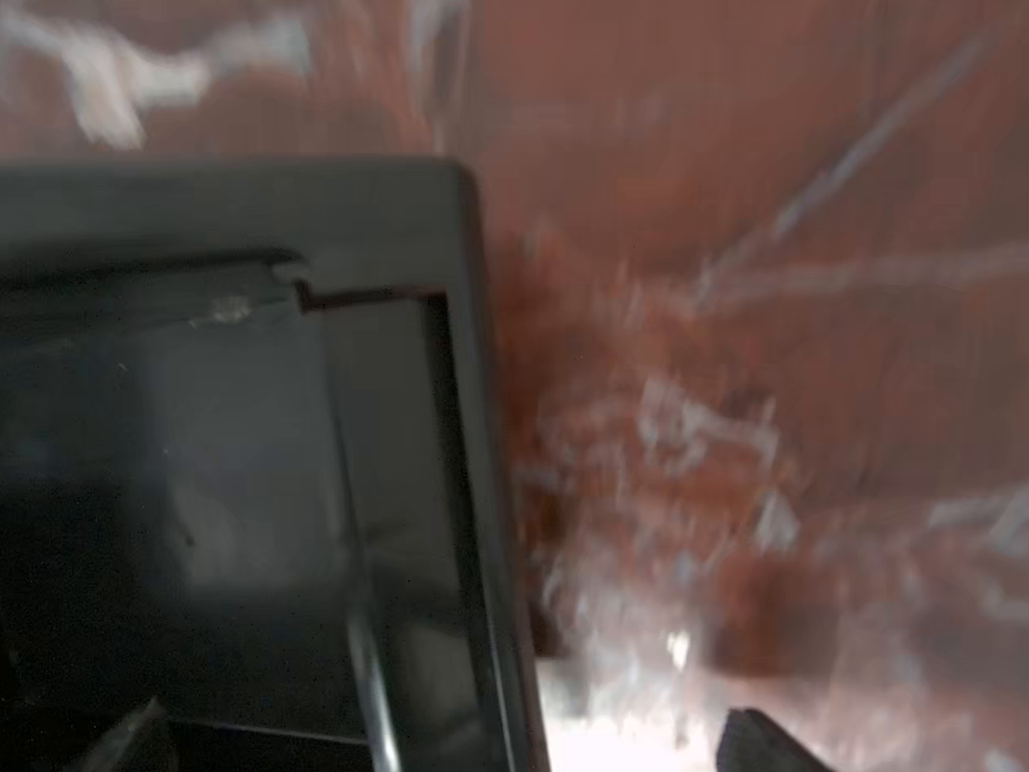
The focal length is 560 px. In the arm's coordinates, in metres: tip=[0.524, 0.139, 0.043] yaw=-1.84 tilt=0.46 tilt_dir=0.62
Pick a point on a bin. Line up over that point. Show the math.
Bin: at (464, 429)
Where the gripper would land: (434, 731)
Offset right in the image ~ 0.006 m
Offset up in the image ~ 0.049 m
Image right, in the arm's axes = (cos(yaw), sin(yaw)) = (cos(-1.84), sin(-1.84)) = (-0.266, -0.964)
Image up, in the arm's axes = (-sin(yaw), cos(yaw)) = (0.964, -0.266)
Move = offset right * image right + offset up * image up = 0.006 * (-0.266, -0.964) + 0.049 * (0.964, -0.266) = (0.046, -0.019) m
Goal = tip + move = (0.524, 0.139) + (0.046, -0.019) = (0.570, 0.120) m
Distance to move = sqrt(0.046**2 + (-0.019)**2) = 0.050 m
Lined up to begin with (within 0.02 m)? 0.050 >= 0.02, so no
